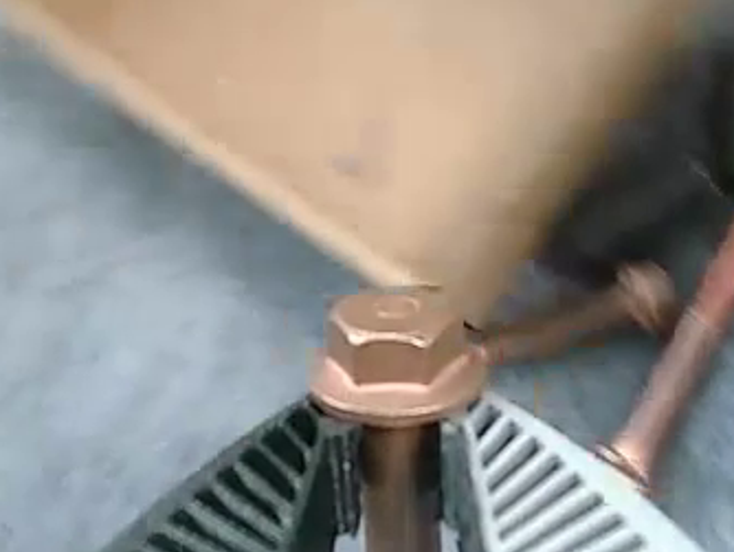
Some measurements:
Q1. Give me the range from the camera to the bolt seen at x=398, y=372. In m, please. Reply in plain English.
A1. Looking through the camera, the bolt seen at x=398, y=372 is about 0.12m away.

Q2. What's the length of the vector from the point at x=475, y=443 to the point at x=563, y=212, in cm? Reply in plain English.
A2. The distance of the point at x=475, y=443 from the point at x=563, y=212 is about 14cm.

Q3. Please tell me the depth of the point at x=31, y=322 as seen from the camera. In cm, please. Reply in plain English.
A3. The distance between the lens and the point at x=31, y=322 is 30cm.

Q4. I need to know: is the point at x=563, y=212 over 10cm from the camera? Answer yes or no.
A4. Yes

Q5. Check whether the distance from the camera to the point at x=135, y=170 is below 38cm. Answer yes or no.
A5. Yes

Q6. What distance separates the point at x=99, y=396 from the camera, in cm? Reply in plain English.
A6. From the viewpoint of this photo, the point at x=99, y=396 is 29cm away.

